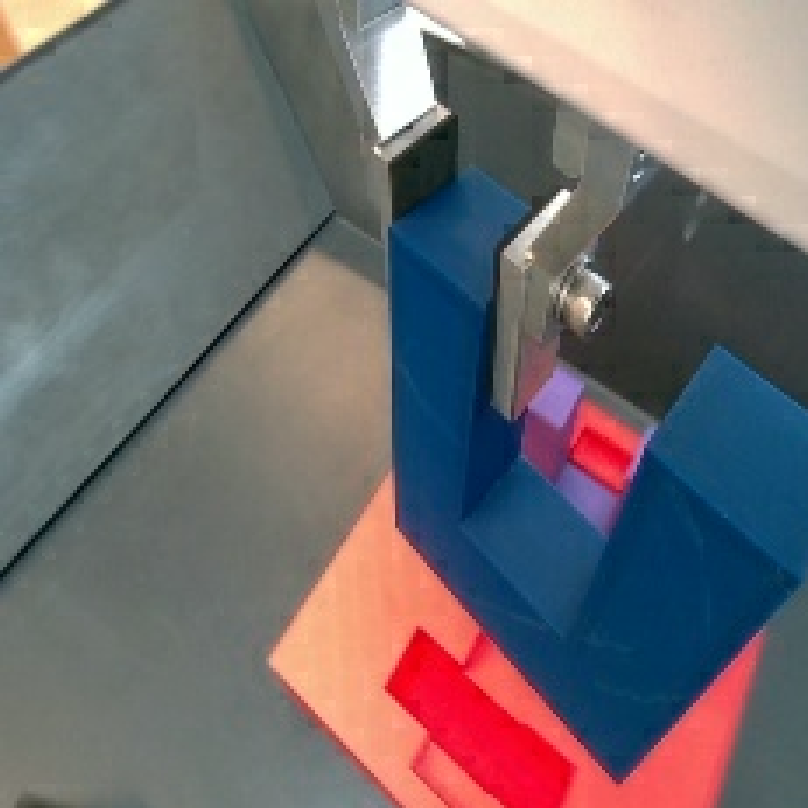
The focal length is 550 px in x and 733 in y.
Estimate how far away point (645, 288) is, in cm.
40.5
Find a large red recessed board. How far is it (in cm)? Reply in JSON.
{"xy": [379, 634], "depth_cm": 32.1}
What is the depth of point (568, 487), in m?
0.370
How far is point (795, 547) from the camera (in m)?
0.093
